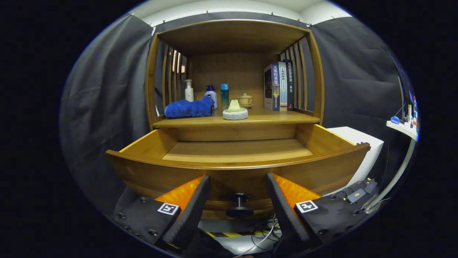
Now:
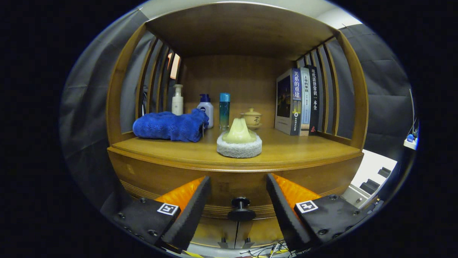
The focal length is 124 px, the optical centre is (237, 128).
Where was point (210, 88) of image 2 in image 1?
[213, 80]
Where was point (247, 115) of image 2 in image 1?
[242, 98]
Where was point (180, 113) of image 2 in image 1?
[192, 100]
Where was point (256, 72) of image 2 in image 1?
[247, 65]
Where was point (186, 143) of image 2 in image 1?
[202, 117]
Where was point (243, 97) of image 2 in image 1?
[238, 85]
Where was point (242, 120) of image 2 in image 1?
[236, 100]
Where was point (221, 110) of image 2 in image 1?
[222, 96]
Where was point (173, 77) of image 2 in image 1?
[183, 73]
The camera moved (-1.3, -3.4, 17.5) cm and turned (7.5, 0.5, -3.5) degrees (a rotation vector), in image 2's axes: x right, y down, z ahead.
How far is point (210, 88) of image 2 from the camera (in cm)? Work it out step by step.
In image 1: (213, 80)
Lens distortion: too large to triangulate
Estimated depth: about 51.0 cm
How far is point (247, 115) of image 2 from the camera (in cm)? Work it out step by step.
In image 1: (242, 98)
Lens distortion: too large to triangulate
Estimated depth: about 44.8 cm
